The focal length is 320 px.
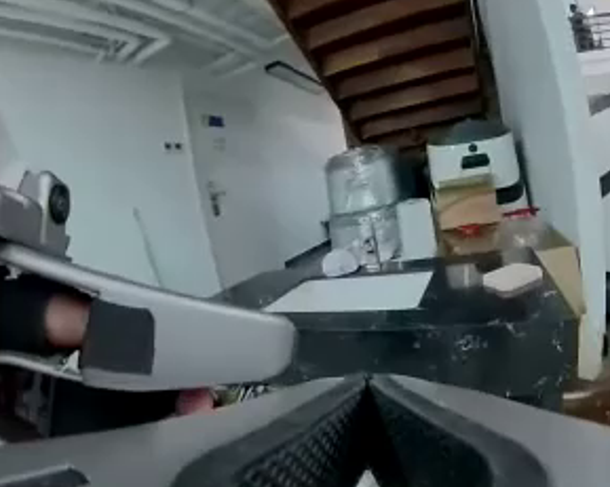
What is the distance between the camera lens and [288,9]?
79.77 inches

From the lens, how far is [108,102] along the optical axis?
92.74 inches

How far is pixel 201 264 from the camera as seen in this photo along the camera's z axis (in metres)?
3.040

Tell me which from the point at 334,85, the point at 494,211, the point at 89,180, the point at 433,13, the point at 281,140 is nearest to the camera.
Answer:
the point at 494,211

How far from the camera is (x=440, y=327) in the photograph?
1.737 ft

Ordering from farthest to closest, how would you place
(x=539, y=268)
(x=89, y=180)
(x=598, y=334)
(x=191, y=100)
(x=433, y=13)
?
1. (x=191, y=100)
2. (x=89, y=180)
3. (x=433, y=13)
4. (x=598, y=334)
5. (x=539, y=268)

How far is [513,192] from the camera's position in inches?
62.76

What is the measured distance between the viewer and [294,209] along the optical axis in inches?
174.52

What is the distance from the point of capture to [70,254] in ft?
6.802

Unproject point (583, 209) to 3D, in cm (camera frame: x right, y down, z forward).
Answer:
(100.7, -10.8, 88.5)

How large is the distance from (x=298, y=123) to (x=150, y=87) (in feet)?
8.163

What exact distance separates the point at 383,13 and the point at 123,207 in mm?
2473

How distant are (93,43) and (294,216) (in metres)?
3.037

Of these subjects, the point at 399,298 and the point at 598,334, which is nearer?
the point at 399,298

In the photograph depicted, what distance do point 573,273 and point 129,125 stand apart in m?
3.162

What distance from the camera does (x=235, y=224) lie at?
3487 mm

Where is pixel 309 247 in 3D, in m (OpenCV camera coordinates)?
(0.058, 0.063, 4.627)

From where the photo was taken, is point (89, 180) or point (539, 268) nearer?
point (539, 268)

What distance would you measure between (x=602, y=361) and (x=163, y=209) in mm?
3122

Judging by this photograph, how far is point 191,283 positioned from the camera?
290.0 cm

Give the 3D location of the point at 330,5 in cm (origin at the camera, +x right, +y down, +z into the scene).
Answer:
(12.0, -167.9, 190.2)

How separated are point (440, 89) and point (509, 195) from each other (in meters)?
1.435
